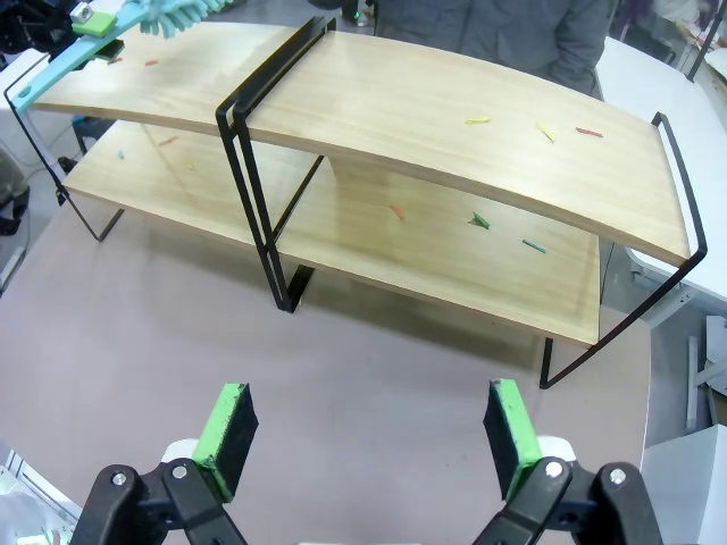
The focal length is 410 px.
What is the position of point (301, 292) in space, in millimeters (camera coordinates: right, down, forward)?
(-95, 18, 629)

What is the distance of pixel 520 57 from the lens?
650 millimetres

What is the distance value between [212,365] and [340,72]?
432 mm

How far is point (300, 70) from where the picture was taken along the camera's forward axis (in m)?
0.358

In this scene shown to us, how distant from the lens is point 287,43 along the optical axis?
1.162ft

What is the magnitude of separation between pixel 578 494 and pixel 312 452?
1.568ft

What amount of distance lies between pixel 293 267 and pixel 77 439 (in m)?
0.454

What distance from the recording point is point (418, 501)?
47.9 cm

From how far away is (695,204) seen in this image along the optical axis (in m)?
0.272

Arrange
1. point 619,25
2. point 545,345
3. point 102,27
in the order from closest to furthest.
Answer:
point 102,27
point 545,345
point 619,25

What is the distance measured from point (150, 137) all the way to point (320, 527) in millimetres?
636

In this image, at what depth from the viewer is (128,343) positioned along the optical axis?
0.575m

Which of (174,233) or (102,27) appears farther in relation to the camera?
(174,233)

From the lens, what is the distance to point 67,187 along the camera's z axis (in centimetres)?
53.4

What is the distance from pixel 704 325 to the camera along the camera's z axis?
5.407 feet

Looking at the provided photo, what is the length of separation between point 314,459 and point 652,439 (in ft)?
5.423

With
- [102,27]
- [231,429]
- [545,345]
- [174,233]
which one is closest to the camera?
[231,429]

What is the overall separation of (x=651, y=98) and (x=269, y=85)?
1.299 m

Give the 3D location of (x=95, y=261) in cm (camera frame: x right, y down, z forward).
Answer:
(-49.4, -3.5, 64.6)

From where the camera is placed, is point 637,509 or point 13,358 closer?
point 637,509

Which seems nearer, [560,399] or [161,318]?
[560,399]

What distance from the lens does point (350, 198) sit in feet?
1.700

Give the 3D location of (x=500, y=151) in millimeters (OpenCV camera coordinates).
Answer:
(111, -105, 308)
